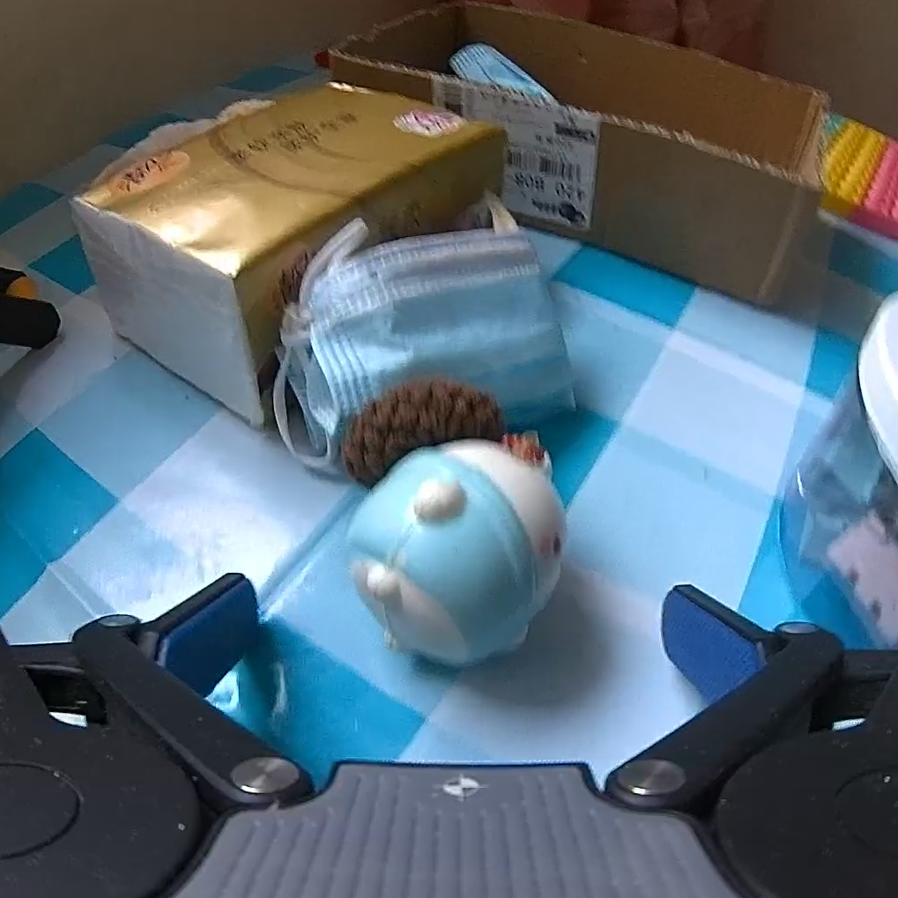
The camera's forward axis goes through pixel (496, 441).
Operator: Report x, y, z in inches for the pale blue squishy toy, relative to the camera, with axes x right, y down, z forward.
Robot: [-0.1, 0.8, 4.9]
